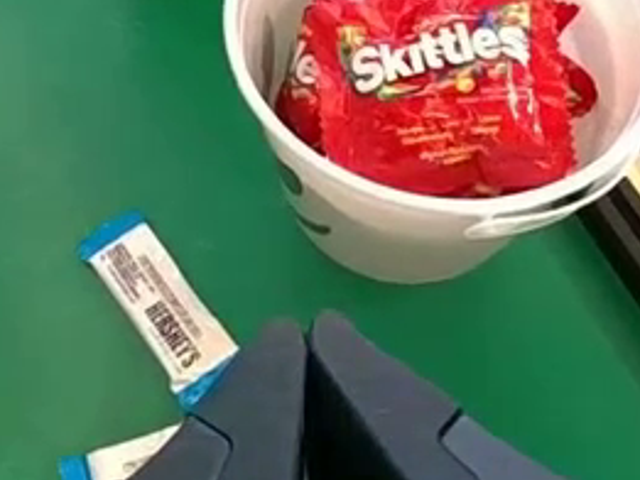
Measure how far the point at 111,37 and the point at 467,47 are from each other. Answer in inches. Answer in a sentence.
Answer:
I'd say 8.1 in.
Between the point at 391,64 and the point at 11,104, how far is it (inches)? Tell me briefly.
Answer:
Roughly 8.2 in in a straight line.
Does the gap between the lens and the point at 391,64 exceed 5 in? (Y/N)
Answer:
Y.
Depth reading at the point at 11,104 (inches)? Tell me briefly.
Answer:
Close to 15.0 in.
